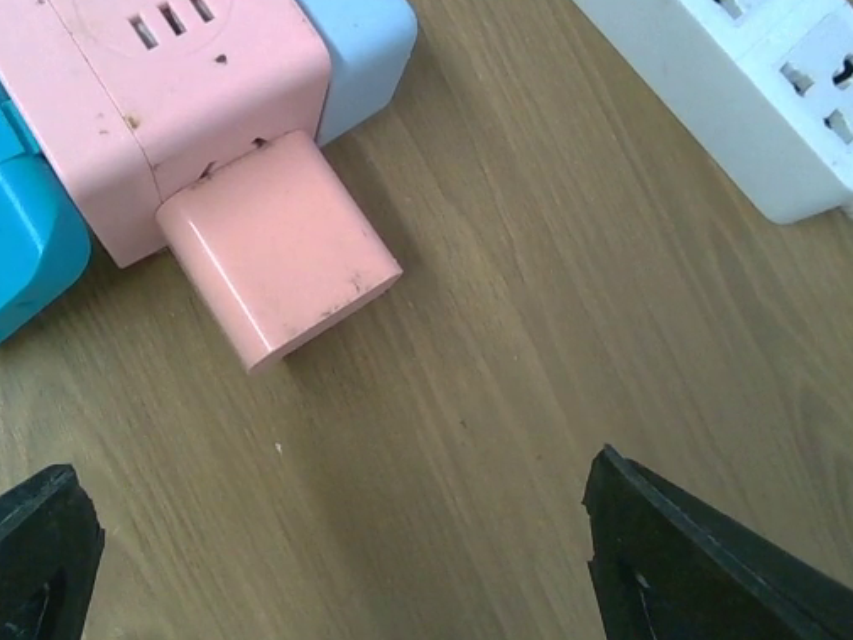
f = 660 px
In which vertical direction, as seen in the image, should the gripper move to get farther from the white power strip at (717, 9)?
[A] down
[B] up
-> A
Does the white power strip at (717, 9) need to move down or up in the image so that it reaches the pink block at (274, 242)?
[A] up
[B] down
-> B
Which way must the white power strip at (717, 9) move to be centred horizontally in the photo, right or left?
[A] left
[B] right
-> A
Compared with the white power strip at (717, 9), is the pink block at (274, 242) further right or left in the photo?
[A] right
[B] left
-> B
